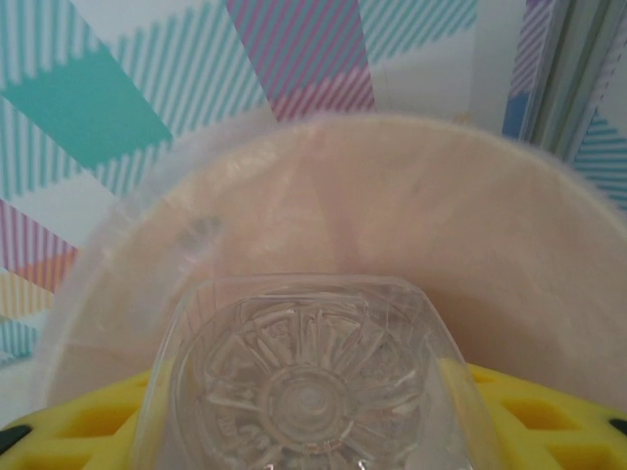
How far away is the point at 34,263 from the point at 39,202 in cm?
11.0

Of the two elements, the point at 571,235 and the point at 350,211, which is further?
the point at 350,211

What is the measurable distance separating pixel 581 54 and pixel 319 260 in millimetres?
268

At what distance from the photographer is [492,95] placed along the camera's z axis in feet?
1.186

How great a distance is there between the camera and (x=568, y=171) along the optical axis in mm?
165

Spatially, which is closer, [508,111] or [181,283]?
[181,283]

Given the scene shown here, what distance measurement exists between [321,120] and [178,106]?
0.148 metres

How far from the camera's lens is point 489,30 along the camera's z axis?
307 millimetres

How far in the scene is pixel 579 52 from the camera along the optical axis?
30.6 cm

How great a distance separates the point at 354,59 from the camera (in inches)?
12.01

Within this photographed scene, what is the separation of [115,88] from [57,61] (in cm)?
3.8

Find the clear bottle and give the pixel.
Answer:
(309, 382)

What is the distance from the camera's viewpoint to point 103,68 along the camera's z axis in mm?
273

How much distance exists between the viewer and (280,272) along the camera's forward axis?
0.317m

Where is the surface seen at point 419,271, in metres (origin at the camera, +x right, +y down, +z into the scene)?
(0.091, 0.029, 0.315)

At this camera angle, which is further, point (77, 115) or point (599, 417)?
point (77, 115)

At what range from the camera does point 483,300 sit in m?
0.283

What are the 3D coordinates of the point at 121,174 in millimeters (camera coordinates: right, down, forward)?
(-172, -57, 353)
